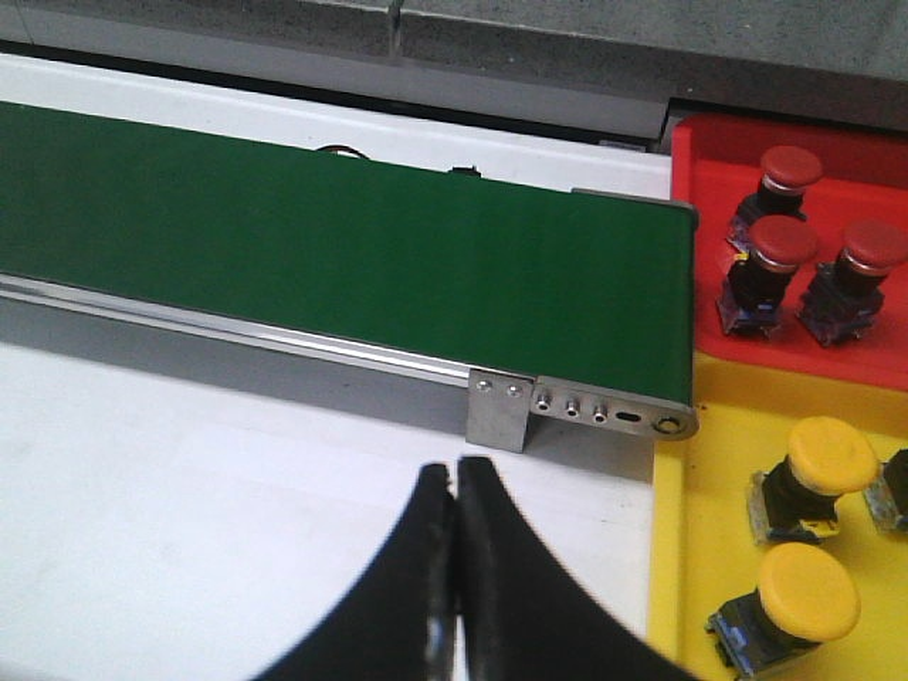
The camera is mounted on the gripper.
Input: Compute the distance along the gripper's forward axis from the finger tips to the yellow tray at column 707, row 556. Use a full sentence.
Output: Projected onto the approach axis, the distance from the fingertips to the yellow tray at column 707, row 556 comes to 19.7 centimetres.
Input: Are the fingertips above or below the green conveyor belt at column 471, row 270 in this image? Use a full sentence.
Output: In the image, the fingertips are below the green conveyor belt at column 471, row 270.
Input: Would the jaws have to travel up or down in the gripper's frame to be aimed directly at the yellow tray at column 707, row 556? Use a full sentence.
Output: In the gripper's own frame, pointing straight at the yellow tray at column 707, row 556 requires the gripper to move down.
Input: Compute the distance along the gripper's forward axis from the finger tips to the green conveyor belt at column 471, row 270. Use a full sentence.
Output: Projected onto the approach axis, the distance from the fingertips to the green conveyor belt at column 471, row 270 comes to 28.3 centimetres.
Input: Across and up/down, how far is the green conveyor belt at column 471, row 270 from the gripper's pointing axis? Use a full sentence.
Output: The alignment correction needed for the green conveyor belt at column 471, row 270 in the gripper's frame is 0.8 centimetres right and 3.9 centimetres down.
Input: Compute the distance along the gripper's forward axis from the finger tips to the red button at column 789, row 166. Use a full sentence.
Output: Projected onto the approach axis, the distance from the fingertips to the red button at column 789, row 166 comes to 35.6 centimetres.
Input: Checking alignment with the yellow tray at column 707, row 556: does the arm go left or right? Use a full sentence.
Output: The yellow tray at column 707, row 556 is positioned to the gripper's right.
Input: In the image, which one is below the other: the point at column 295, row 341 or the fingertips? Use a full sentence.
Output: In the image, the fingertips are below the point at column 295, row 341.
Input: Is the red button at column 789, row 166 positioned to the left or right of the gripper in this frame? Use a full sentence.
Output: In the photo, the red button at column 789, row 166 is found to the right of the gripper.
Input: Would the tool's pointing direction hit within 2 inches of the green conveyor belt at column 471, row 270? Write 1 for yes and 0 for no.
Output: 1
